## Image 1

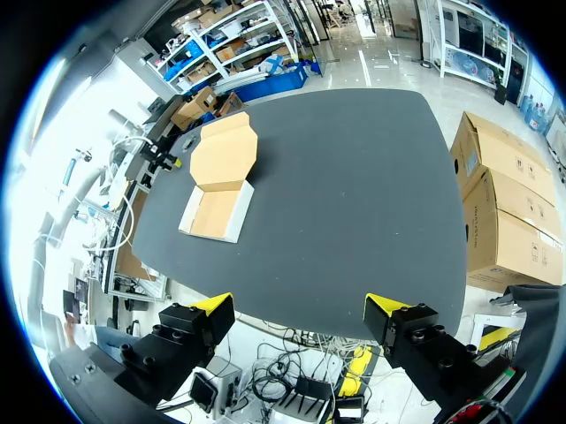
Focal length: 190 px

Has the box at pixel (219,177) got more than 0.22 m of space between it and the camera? yes
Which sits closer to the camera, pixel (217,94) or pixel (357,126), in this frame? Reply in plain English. Pixel (357,126) is closer.
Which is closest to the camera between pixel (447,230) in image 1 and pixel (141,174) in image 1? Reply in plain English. It looks like pixel (447,230) in image 1 is nearer.
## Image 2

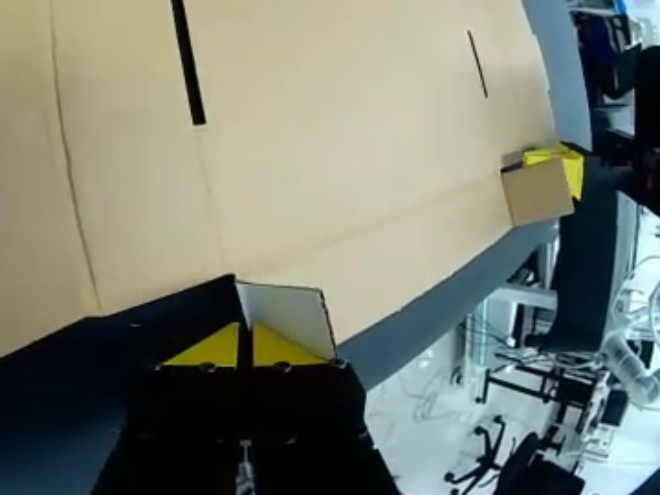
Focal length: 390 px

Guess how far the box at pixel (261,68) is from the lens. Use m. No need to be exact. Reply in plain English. Depth: 0.12 m.
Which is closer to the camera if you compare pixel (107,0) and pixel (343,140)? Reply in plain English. Pixel (107,0) is nearer the lens.
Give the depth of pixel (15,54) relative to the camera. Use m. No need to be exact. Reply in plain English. Approximately 0.06 m.
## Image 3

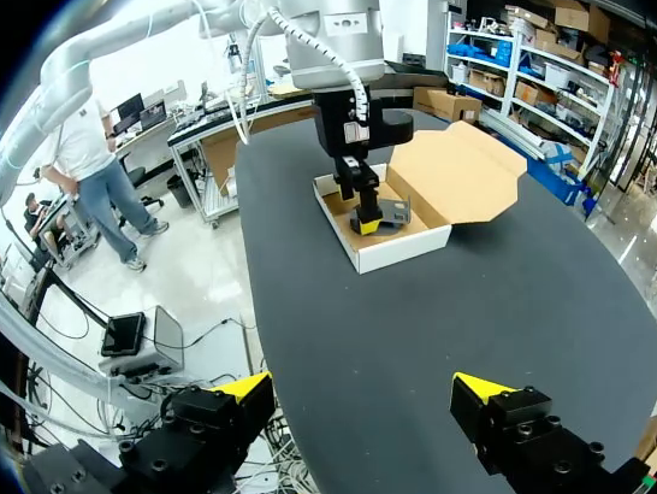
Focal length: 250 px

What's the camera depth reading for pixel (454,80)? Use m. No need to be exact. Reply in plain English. Pixel (454,80) sits about 2.55 m away.
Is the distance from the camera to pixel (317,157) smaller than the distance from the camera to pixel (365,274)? no
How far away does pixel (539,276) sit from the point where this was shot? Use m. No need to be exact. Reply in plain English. Approximately 0.29 m.
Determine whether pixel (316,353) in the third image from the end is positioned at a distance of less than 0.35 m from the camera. no
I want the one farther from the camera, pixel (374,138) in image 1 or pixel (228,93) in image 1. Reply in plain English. Pixel (228,93) in image 1 sits farther back.
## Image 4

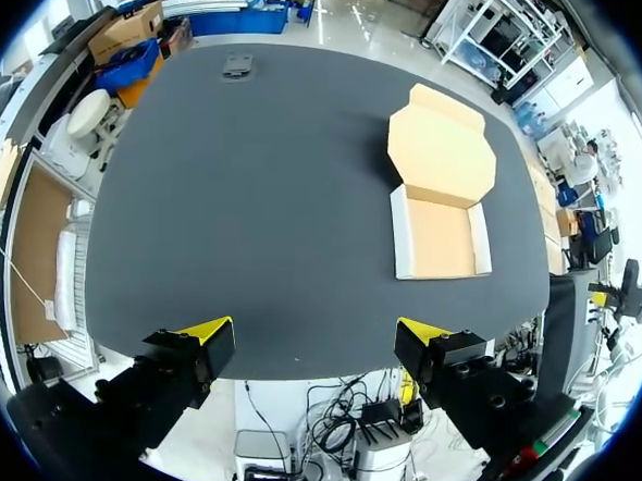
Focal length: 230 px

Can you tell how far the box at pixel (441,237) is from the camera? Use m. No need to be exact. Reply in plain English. Somewhere near 0.37 m.
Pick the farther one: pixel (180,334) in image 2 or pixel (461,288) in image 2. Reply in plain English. Pixel (461,288) in image 2 sits farther back.
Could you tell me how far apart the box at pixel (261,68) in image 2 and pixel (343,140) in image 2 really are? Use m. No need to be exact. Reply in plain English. Close to 0.04 m.
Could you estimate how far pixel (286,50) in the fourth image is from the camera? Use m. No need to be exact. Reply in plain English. Its depth is about 0.41 m.
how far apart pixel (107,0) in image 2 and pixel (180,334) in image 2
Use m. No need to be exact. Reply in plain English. Straight line: 0.10 m.
